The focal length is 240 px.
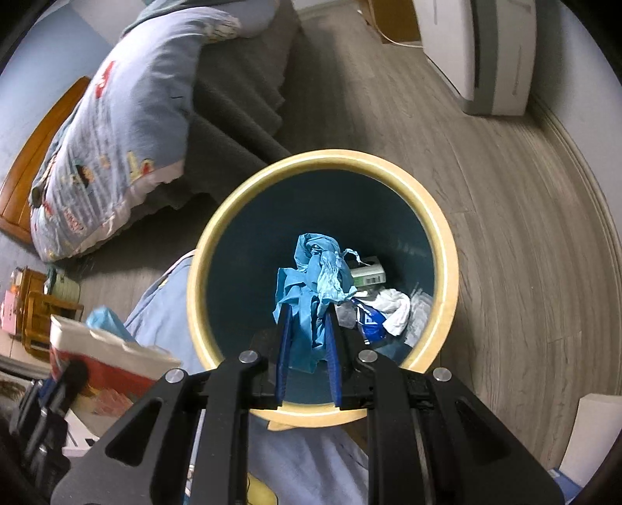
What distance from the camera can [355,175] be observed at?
0.741 ft

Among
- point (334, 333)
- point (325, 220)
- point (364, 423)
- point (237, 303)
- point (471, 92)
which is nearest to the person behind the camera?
point (334, 333)

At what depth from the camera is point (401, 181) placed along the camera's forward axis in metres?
0.189

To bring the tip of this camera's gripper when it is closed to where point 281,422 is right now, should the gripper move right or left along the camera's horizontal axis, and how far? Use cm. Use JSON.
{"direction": "left", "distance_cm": 2.1}

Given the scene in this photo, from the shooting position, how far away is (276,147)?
41.4 cm

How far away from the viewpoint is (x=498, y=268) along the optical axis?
1.122 feet

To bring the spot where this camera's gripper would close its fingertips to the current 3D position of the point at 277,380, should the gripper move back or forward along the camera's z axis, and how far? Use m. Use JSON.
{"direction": "back", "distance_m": 0.059}

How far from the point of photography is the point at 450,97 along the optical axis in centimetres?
51.2

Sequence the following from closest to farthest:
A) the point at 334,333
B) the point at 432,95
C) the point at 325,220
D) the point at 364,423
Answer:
the point at 334,333
the point at 325,220
the point at 364,423
the point at 432,95

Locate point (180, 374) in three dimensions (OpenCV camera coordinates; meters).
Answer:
(-0.043, 0.040, 0.064)

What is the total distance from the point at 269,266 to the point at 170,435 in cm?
29.9

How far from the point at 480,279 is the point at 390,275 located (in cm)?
18.4

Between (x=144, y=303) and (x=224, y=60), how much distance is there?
0.452 meters

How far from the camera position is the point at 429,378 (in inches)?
2.53

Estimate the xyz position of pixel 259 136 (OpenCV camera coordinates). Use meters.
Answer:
(-0.085, -0.207, 0.379)

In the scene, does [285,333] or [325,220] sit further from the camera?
[325,220]

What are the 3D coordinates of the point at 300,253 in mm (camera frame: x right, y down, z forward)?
(-4, -1, 144)

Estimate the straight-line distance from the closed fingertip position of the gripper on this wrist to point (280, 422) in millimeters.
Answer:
100

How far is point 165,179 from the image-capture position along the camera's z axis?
233 mm

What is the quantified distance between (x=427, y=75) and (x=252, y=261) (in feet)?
2.755

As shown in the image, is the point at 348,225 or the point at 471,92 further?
the point at 471,92

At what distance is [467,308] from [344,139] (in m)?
0.503

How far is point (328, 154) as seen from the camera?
0.228 m

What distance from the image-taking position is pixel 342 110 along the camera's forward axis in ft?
2.087

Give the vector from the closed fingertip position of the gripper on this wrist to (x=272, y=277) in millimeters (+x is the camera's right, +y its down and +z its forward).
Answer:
(-54, -2, 222)

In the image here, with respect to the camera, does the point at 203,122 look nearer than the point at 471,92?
Yes

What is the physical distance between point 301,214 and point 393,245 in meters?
0.131
